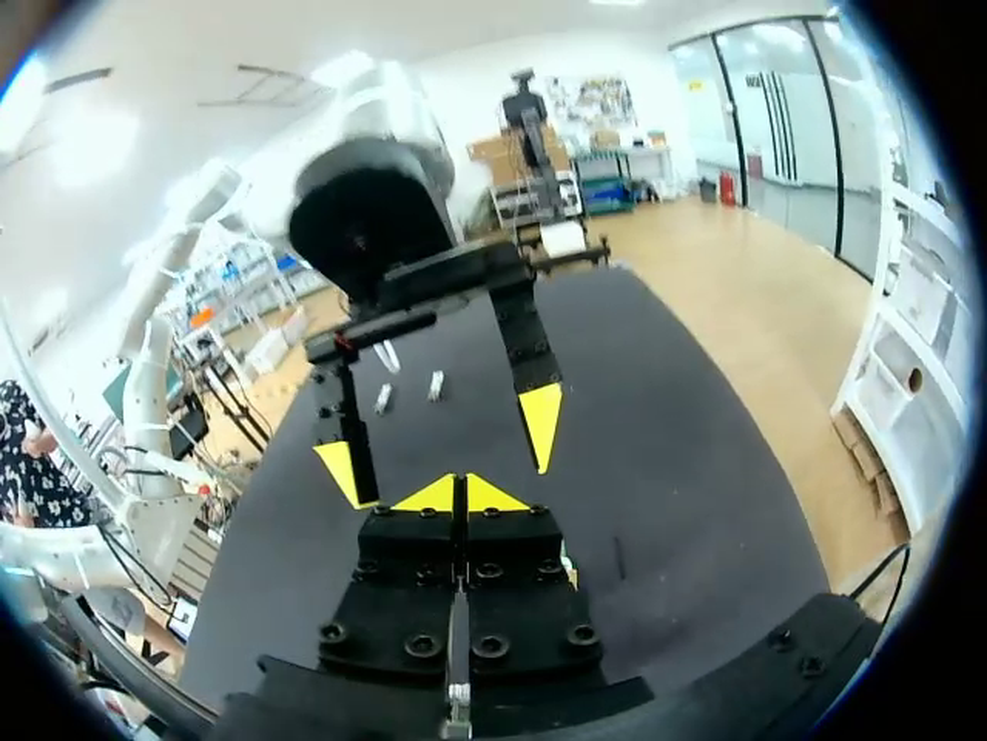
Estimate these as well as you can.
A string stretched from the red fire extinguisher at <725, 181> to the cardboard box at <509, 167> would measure 2752 mm.
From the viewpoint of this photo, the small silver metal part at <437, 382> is 462 mm away.
